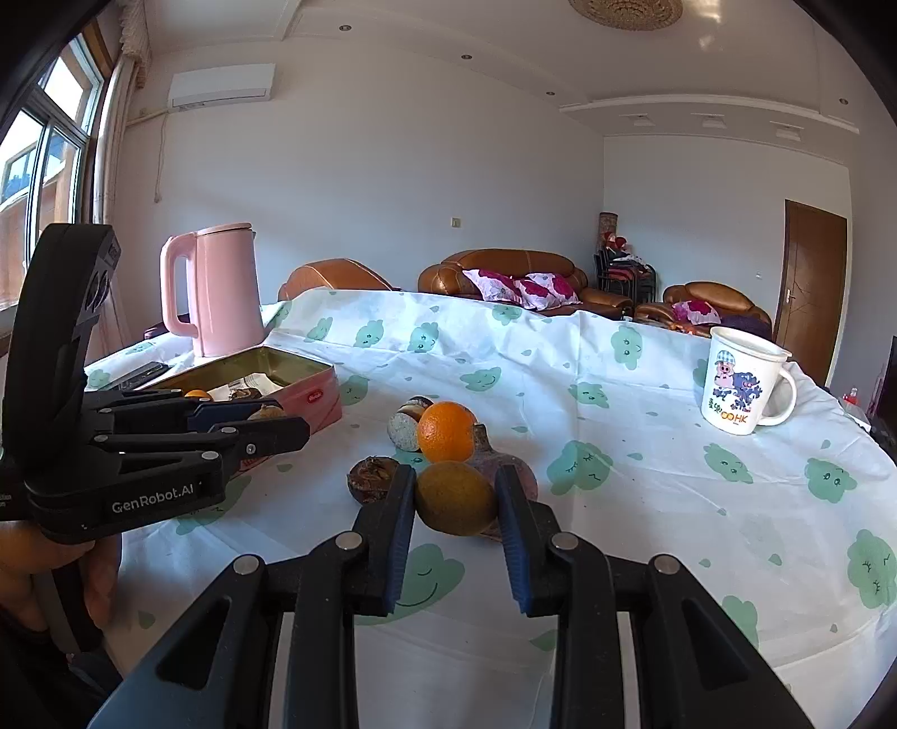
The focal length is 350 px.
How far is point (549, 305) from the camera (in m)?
2.779
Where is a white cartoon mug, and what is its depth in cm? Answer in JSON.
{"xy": [745, 368], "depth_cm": 24.7}
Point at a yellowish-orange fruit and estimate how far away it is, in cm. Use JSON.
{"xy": [456, 499], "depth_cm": 10.5}
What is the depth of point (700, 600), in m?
0.049
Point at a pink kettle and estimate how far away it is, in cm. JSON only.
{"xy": [222, 284], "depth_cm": 44.5}
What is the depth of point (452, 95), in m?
2.371
